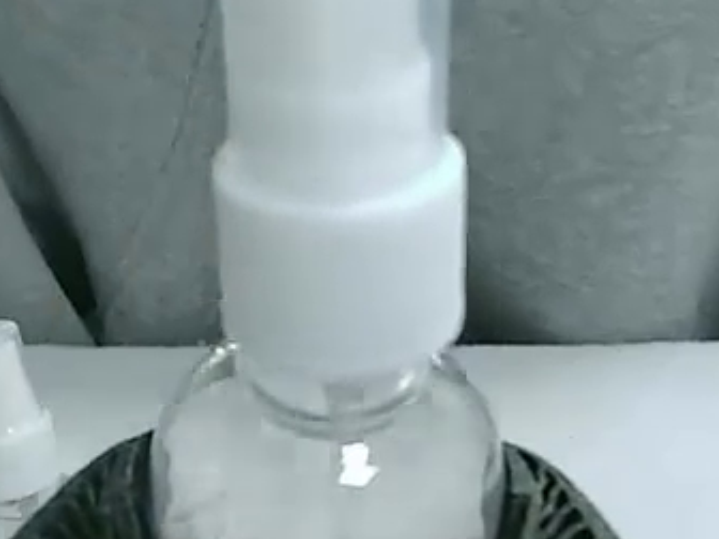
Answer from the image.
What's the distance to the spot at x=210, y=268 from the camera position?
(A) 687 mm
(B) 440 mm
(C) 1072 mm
B

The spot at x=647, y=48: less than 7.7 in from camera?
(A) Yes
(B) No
B

